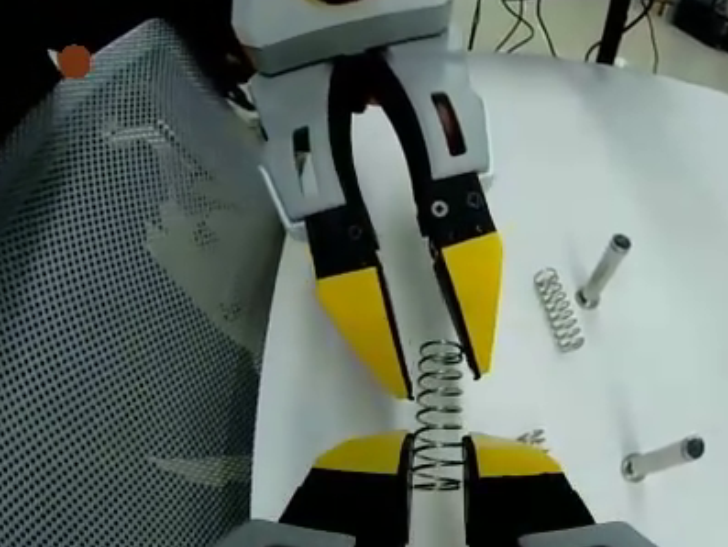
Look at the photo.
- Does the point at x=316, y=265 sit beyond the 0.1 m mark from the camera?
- Yes
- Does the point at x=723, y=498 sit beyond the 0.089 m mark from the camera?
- Yes
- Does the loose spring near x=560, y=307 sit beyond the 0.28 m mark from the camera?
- No
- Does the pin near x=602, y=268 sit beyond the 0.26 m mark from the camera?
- No
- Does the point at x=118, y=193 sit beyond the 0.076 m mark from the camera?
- Yes
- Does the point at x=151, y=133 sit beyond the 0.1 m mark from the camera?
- Yes
